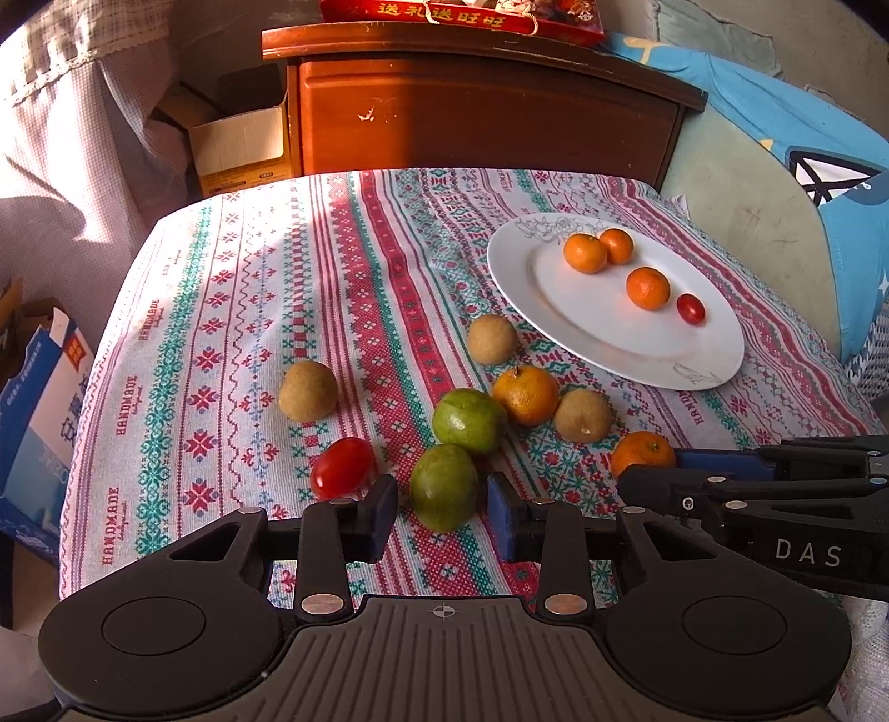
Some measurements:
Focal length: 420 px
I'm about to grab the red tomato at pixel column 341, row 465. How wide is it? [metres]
0.020
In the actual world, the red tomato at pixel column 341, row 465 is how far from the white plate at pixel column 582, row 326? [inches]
6.7
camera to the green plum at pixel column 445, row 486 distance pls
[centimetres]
15.5
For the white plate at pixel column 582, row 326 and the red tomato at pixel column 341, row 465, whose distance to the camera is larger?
white plate
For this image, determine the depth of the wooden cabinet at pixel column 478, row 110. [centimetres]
35.0
